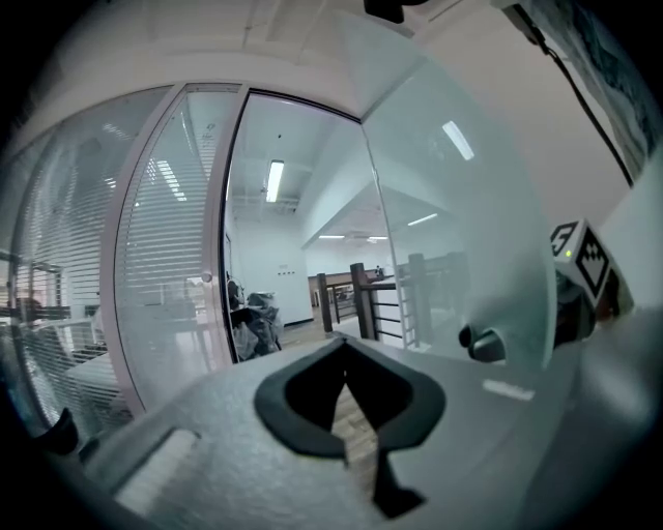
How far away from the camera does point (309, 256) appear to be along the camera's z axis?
153.24 inches

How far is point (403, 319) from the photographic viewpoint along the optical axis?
806 millimetres

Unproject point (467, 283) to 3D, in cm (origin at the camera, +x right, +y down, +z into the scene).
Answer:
(41.9, 6.7, 41.0)

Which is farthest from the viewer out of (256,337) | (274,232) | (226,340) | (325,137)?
(274,232)

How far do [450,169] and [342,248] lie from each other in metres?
3.774

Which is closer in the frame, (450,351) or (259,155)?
(450,351)

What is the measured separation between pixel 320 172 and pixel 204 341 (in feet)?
9.583

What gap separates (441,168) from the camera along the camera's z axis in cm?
43.4

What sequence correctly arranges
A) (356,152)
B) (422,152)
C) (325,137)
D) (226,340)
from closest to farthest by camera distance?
1. (226,340)
2. (422,152)
3. (356,152)
4. (325,137)

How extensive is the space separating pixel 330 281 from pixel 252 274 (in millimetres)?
1955

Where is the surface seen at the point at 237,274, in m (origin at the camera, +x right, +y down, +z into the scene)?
(-2.345, 0.299, 3.313)

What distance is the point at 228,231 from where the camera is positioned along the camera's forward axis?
9.604ft

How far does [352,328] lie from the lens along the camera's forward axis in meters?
2.772

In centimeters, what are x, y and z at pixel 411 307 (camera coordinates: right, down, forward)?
(38.5, 23.6, 73.7)

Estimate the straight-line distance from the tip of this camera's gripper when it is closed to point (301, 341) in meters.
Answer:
2.780

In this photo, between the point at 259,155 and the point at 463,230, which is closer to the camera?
the point at 463,230

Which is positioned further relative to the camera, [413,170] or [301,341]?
[301,341]

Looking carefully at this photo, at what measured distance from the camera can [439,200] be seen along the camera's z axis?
1.578 feet

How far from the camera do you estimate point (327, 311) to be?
2875 millimetres

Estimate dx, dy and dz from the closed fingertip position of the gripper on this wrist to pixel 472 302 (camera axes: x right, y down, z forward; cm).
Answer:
(42.2, 7.5, 28.1)

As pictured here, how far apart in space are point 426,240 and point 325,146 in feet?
8.753

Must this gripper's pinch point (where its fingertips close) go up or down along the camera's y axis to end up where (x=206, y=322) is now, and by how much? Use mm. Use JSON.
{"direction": "down", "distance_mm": 136}

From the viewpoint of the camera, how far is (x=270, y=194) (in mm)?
2572

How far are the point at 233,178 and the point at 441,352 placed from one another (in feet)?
13.342

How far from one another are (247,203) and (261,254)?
4.388 feet

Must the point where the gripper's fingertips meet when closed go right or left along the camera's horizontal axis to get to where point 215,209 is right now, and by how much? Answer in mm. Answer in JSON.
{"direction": "left", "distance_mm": 427}

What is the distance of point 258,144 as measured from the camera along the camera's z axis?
2.138 meters
